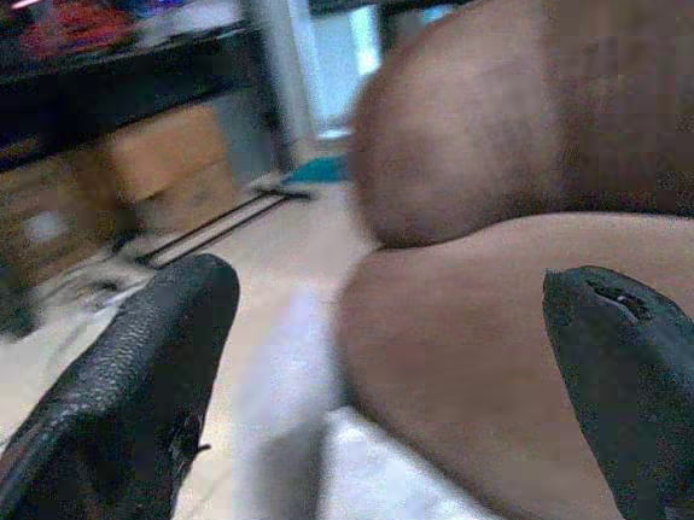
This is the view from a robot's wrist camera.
[INFO] straight-line distance the surface at (x=389, y=183) to the surface at (x=412, y=181) (cm): 3.3
[INFO] farther item, the surface at (x=389, y=183) vs the surface at (x=332, y=414): surface at (x=389, y=183)
[INFO] the surface at (x=450, y=257) distance to camera (cm): 65.1
[INFO] direct distance the surface at (x=488, y=147)–the surface at (x=670, y=71) (cm): 24.9
[INFO] the surface at (x=332, y=414) to the surface at (x=429, y=297) dist (cm): 17.1
[INFO] larger camera distance the surface at (x=429, y=297) or the surface at (x=412, y=181): surface at (x=412, y=181)
